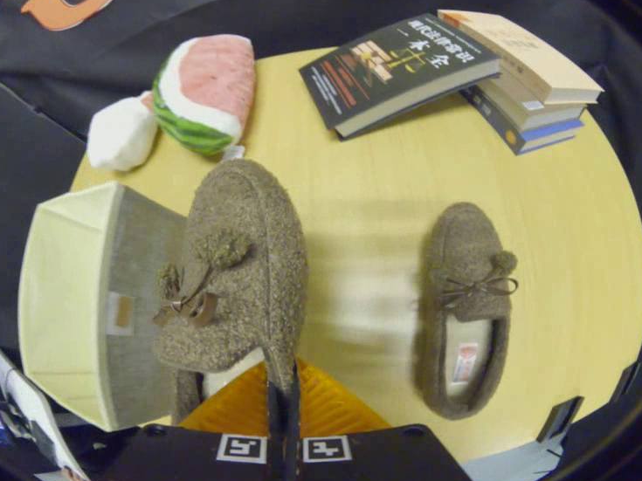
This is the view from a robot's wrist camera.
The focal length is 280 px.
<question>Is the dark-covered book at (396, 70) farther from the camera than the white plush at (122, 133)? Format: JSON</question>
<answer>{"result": false}</answer>
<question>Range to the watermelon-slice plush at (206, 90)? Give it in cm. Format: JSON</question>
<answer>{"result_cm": 30.6}</answer>
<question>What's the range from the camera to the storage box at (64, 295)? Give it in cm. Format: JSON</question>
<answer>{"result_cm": 26.0}</answer>
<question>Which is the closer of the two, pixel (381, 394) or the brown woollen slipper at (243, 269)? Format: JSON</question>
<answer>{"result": "brown woollen slipper at (243, 269)"}</answer>
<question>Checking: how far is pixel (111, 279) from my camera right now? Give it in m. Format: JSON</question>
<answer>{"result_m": 0.188}</answer>
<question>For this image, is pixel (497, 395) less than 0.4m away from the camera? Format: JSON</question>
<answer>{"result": true}</answer>
